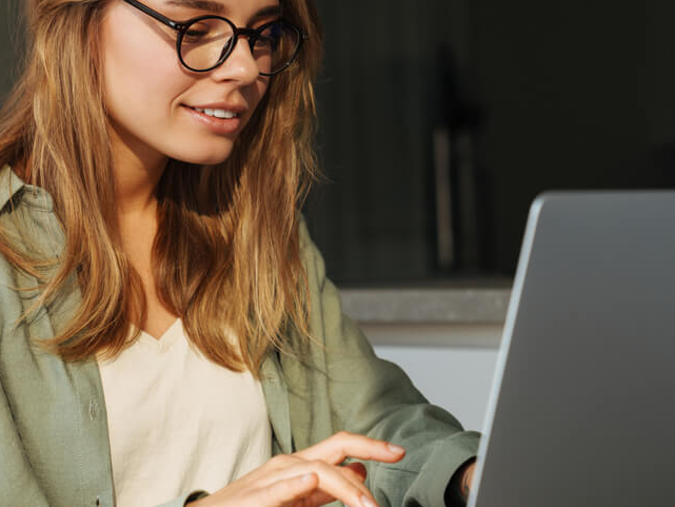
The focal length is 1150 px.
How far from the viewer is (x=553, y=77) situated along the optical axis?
5849 millimetres

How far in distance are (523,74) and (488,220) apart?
76 centimetres

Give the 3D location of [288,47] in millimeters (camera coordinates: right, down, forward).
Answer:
(-59, -246, 1382)

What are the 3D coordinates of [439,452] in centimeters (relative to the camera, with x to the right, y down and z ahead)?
(9, 17, 102)

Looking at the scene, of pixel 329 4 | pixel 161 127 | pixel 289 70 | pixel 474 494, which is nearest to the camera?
pixel 474 494

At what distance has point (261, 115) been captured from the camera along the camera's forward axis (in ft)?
4.69

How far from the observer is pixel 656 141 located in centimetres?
556

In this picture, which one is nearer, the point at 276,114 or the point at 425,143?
the point at 276,114

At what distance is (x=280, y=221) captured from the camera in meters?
1.42

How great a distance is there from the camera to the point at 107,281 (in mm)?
1190

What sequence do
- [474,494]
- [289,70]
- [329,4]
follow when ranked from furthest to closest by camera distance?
[329,4] → [289,70] → [474,494]

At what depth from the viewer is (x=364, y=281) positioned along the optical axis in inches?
93.8

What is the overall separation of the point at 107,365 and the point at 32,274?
123 mm

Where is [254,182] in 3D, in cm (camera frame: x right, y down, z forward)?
(-10, -9, 143)

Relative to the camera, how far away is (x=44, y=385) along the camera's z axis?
3.62ft

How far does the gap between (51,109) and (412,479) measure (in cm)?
54

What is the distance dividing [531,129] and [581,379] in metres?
5.45

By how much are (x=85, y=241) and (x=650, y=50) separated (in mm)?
4814

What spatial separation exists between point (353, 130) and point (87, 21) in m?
4.33

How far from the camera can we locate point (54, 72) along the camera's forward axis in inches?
48.6

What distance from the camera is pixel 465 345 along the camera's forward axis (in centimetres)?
189

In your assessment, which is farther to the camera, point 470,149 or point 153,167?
point 470,149

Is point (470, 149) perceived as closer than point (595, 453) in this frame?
No
